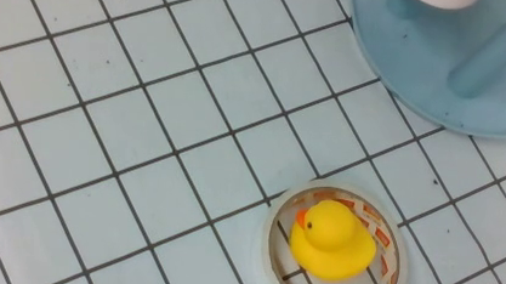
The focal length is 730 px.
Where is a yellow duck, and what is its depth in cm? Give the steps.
Location: (330, 243)
Edges: (306, 210), (354, 274)
Apparent size = sqrt((354 - 306)**2 + (274 - 210)**2) = 80 px
True size ~ 4.8 cm
Distance from the camera = focal length * true size / apparent size = 730 * 4.8 / 80 = 43.8 cm
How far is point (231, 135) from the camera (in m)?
0.458
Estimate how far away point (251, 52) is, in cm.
48.2
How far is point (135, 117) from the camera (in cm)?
44.6
